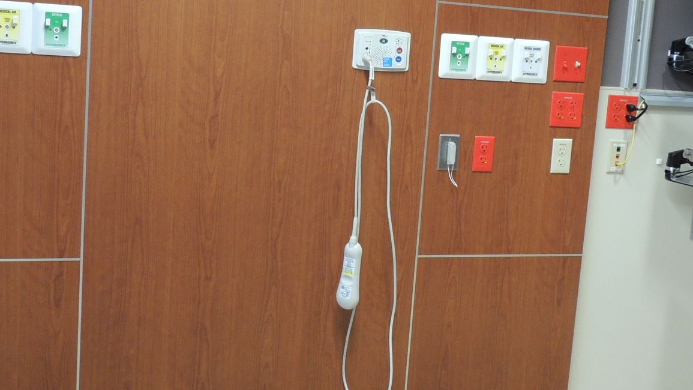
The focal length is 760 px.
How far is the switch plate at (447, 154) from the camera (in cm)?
258.0
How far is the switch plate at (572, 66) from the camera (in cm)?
267.8
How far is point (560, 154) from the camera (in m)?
2.709
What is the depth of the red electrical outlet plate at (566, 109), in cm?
268.9
